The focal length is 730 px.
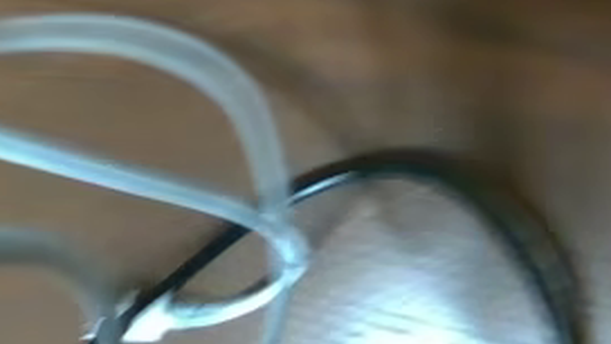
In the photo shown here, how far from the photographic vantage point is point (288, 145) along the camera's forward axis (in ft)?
0.579

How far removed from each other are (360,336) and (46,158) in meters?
0.103

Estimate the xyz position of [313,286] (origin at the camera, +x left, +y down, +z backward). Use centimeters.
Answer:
(-0.1, 2.8, -17.9)

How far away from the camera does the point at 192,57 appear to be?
18.3cm

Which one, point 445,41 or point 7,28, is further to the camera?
point 7,28

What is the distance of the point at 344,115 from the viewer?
17.0 centimetres

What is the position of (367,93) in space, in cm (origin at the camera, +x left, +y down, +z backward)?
(-1.3, -1.7, -16.8)

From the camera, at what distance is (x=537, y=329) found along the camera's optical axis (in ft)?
0.527

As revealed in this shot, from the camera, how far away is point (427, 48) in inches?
6.36

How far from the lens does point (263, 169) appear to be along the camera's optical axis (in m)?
0.179

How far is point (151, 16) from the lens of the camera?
0.609 feet

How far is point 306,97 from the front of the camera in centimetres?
17.3

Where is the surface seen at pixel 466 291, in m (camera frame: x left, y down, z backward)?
(-0.034, 0.026, -0.165)

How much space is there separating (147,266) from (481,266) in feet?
0.287

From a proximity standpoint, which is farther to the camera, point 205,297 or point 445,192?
point 205,297

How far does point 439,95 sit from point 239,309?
73mm

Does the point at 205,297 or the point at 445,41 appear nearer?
the point at 445,41

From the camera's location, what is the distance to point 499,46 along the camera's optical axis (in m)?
0.156

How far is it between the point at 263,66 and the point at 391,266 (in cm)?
5.5

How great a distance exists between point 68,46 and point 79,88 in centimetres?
1.2

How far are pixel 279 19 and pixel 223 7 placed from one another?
1.5 centimetres
